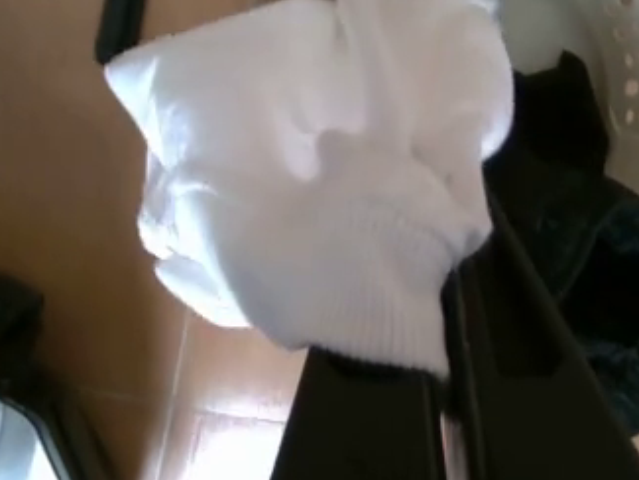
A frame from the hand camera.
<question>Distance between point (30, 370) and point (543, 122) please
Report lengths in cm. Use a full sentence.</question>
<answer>The distance from point (30, 370) to point (543, 122) is 57.8 cm.</answer>
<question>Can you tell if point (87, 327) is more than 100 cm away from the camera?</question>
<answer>nope</answer>
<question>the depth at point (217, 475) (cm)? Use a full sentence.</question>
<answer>In camera coordinates, point (217, 475) has a depth of 83.9 cm.</answer>
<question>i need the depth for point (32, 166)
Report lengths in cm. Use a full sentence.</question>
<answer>Seen from the camera, point (32, 166) lies at a depth of 77.6 cm.</answer>
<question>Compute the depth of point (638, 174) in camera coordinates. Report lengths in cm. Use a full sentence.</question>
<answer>In camera coordinates, point (638, 174) has a depth of 65.5 cm.</answer>
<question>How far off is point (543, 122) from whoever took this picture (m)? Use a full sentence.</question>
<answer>From the viewpoint of this photo, point (543, 122) is 0.703 m away.</answer>
